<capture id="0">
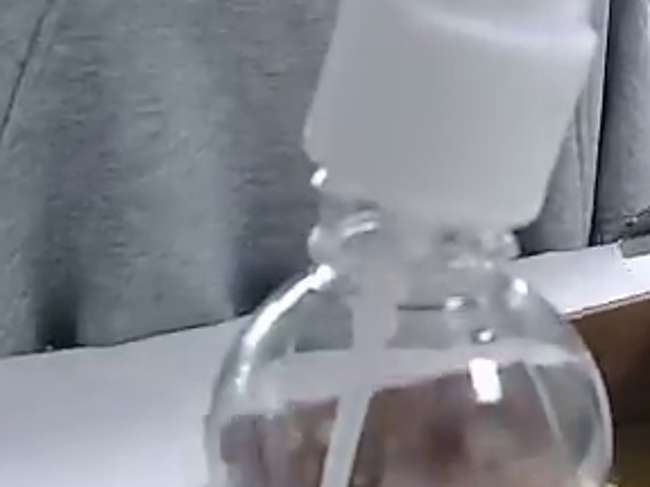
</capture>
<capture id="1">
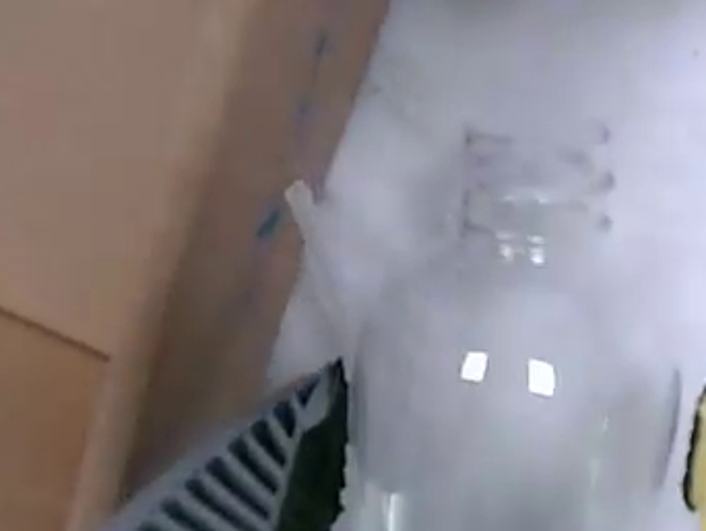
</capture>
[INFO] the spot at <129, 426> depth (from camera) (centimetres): 10.5
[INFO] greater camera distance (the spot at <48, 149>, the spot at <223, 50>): spot at <48, 149>
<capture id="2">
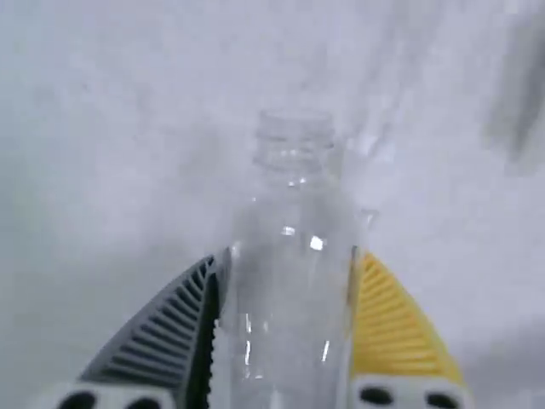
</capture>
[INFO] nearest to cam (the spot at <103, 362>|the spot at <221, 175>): spot at <103, 362>
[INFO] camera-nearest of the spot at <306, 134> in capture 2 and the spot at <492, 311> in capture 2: spot at <306, 134> in capture 2
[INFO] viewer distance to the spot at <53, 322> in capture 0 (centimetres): 46.2
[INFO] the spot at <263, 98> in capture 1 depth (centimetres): 10.3
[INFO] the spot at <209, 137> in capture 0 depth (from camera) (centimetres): 44.5
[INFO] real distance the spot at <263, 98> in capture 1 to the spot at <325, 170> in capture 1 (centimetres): 4.2
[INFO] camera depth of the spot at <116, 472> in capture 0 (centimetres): 38.6
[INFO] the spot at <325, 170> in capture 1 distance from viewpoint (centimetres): 14.5
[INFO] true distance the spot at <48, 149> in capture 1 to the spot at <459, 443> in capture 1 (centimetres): 8.3
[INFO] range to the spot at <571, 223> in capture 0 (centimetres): 53.4
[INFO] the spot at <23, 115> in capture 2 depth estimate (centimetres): 13.4
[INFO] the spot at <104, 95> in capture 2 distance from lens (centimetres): 13.4
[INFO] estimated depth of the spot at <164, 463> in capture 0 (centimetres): 39.0
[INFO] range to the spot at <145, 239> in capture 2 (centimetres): 15.8
